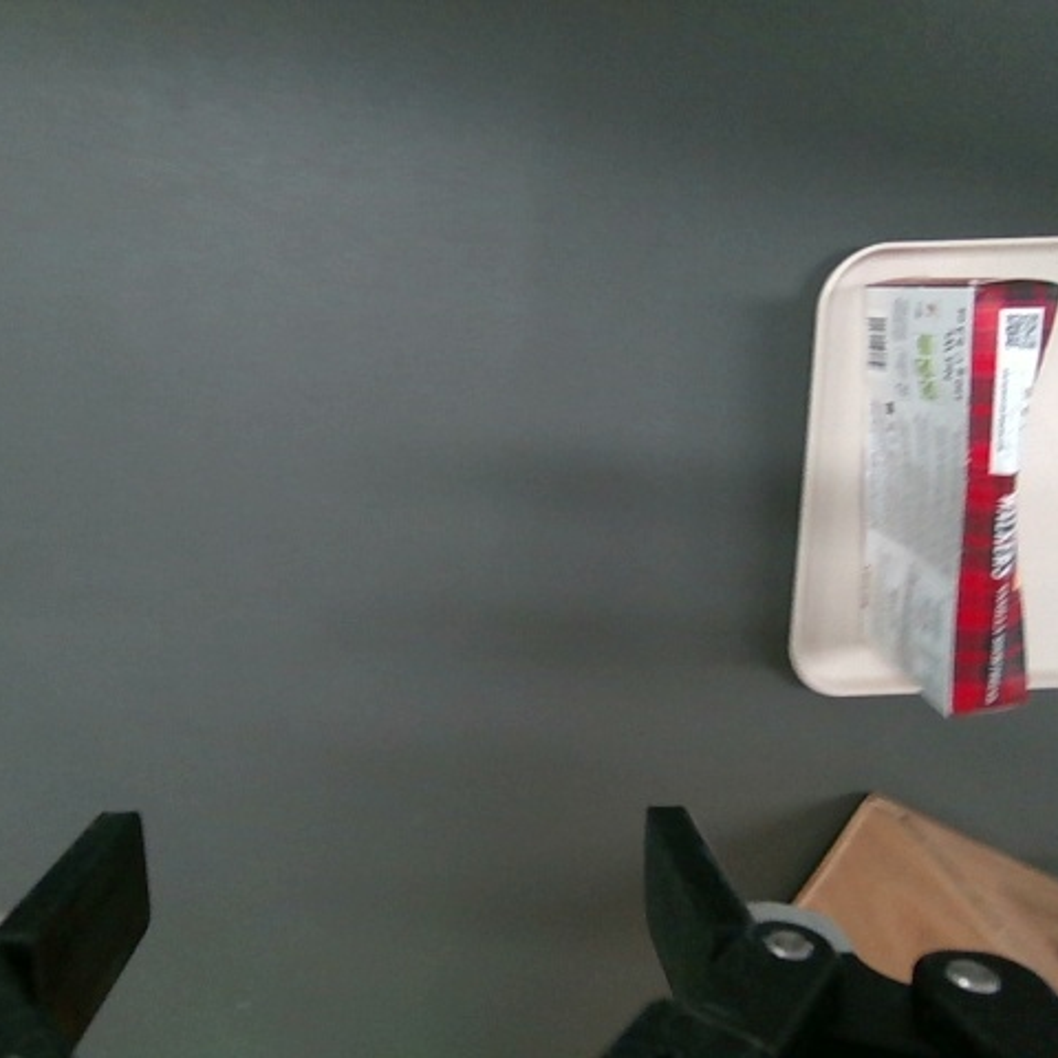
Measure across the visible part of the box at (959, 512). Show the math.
Real size ≈ 21.0 cm
Opposite edges: (957, 713), (963, 281)
Apparent size = √((963 - 957)² + (713 - 281)²) = 432 px
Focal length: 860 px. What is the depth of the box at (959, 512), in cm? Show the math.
Depth = focal length × real size / apparent size = 860 × 21.0 / 432 = 41.8 cm
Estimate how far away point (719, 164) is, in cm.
45.4
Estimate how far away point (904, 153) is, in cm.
45.3
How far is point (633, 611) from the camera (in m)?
0.524
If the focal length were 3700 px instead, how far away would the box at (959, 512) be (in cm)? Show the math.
Depth = focal length × real size / apparent size = 3700 × 21.0 / 432 = 179.9 cm
